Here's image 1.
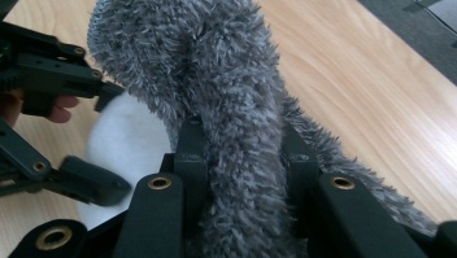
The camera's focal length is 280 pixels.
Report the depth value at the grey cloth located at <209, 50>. 3.4 in from the camera.
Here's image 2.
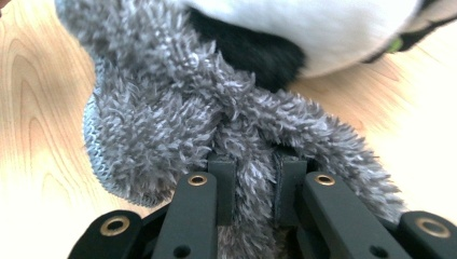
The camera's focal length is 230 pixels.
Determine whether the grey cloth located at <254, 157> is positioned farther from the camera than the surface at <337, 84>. No
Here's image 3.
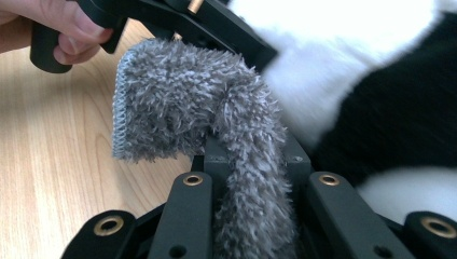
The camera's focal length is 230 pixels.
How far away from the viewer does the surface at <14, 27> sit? 5.7 in from the camera.
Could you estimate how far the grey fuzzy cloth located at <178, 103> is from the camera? 3.7 in.
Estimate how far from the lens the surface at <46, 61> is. Approximately 6.4 in.
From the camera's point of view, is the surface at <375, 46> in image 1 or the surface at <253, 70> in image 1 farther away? The surface at <375, 46> in image 1, I'd say.
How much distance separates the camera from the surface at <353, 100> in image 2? I'd estimate 7.7 in.
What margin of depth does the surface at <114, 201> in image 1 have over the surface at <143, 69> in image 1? 2.4 in, approximately.
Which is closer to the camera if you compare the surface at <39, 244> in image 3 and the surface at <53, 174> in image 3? The nearer one is the surface at <39, 244> in image 3.
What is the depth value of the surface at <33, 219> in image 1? It's about 8.7 in away.
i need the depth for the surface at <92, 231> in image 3 Maybe 2.2 in.
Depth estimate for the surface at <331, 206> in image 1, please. About 2.6 in.
